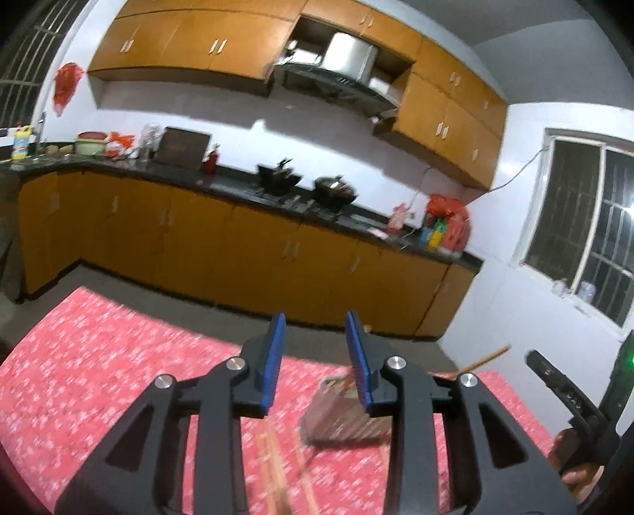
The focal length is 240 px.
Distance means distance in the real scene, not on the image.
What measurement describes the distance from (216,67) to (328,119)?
3.055ft

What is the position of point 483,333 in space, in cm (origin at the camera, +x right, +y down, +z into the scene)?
(130.8, 58.5, 151.3)

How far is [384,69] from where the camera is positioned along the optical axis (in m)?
1.513

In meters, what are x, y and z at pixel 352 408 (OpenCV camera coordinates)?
(0.042, 0.171, 0.238)

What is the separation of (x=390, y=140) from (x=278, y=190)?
983 millimetres

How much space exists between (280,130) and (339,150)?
480mm

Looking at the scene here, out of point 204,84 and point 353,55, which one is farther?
point 204,84

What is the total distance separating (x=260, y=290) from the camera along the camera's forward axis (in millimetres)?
1448

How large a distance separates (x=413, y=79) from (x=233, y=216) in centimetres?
156.4

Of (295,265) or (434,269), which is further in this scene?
(434,269)

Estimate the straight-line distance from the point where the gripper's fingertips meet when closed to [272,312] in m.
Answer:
1.451

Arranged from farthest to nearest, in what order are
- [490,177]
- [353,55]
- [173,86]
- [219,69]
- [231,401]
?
[490,177] > [173,86] > [353,55] > [219,69] > [231,401]

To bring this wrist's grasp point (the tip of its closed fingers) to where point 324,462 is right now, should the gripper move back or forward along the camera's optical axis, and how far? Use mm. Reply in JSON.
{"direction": "forward", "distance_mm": 118}

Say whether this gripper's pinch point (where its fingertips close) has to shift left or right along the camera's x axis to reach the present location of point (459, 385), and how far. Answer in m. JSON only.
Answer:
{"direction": "right", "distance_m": 0.051}

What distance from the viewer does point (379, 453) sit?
28.0 centimetres

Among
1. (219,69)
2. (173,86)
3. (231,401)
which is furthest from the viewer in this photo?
(173,86)

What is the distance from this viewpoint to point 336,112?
1651 mm

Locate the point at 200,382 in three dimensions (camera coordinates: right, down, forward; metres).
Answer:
(-0.041, 0.045, 0.072)

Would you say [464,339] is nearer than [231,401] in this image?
No

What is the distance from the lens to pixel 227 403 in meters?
0.062

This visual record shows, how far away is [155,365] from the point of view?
295 mm

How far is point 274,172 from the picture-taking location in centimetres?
137.0

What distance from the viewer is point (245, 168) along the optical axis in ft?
5.525

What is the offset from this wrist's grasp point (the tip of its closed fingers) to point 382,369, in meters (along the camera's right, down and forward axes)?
(0.024, 0.006, -0.050)

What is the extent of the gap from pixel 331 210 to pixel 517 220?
148.9 cm

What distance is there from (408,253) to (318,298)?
2.173 feet

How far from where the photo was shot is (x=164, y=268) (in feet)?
4.217
